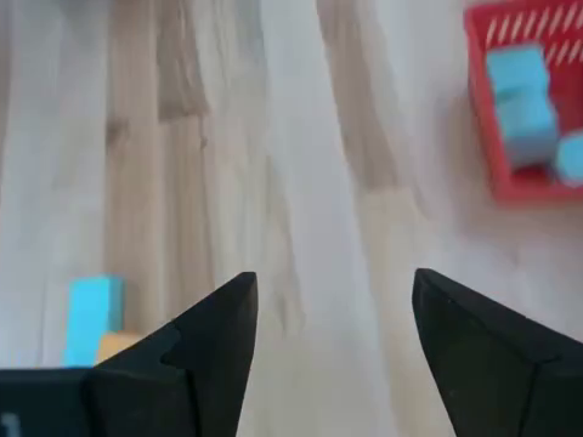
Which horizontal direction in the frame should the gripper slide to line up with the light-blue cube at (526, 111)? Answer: Right
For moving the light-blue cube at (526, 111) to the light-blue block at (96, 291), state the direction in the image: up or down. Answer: Down
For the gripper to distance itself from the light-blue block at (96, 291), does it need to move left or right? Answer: Right
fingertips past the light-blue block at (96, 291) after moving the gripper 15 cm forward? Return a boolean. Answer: True
